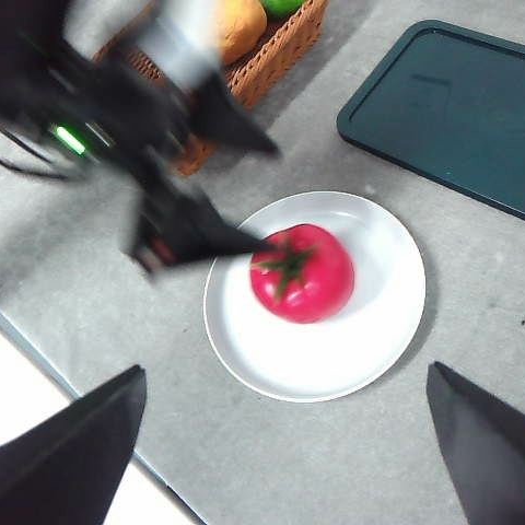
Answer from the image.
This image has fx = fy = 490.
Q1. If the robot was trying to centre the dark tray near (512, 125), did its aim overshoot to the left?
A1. yes

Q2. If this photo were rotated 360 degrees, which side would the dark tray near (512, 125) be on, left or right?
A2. right

